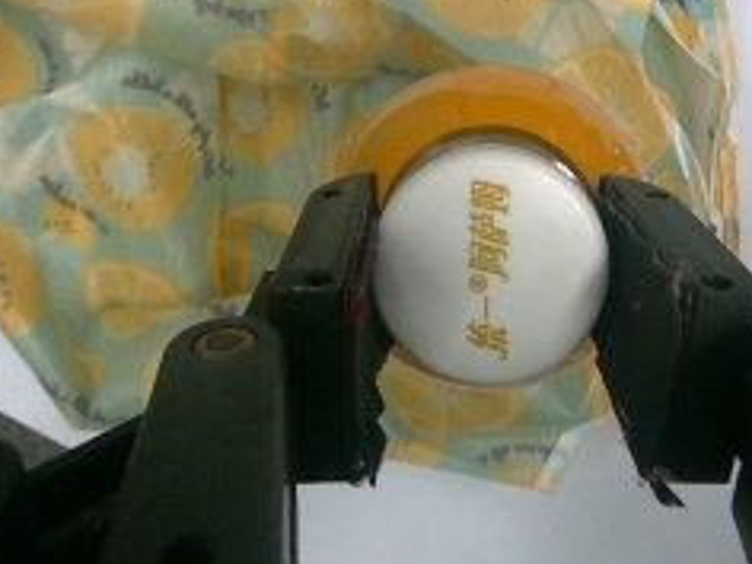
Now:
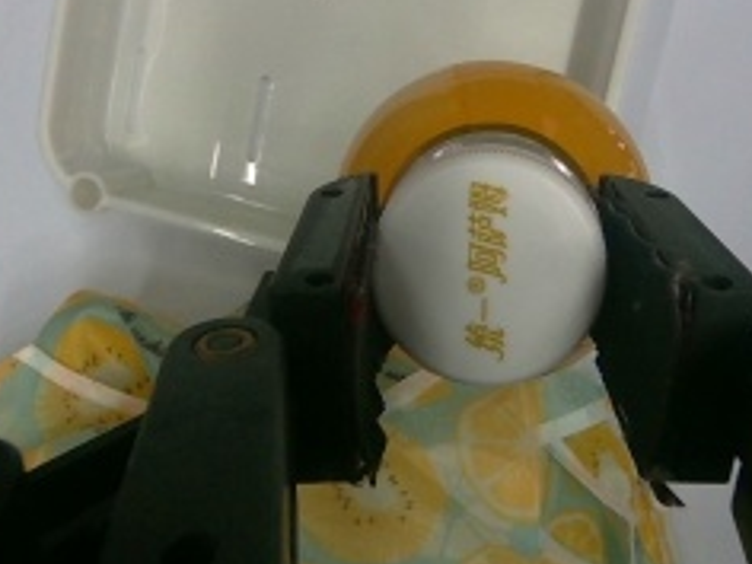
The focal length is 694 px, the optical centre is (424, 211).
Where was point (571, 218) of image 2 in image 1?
moved
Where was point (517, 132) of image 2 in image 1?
moved
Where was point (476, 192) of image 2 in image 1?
moved
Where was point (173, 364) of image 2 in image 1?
on the gripper
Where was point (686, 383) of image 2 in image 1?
on the gripper
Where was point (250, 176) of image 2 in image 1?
out of view
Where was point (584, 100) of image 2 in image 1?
moved
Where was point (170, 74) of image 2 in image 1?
out of view
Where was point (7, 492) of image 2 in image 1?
on the gripper
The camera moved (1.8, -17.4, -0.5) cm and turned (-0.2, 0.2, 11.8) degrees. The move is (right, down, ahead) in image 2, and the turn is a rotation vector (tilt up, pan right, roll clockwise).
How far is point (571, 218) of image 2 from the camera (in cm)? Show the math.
Match in image 1: it moved, so can't triangulate
Depth by eye ≈ 9.0 cm
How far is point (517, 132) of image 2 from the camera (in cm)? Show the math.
Match in image 1: it moved, so can't triangulate
Depth by eye ≈ 10.8 cm
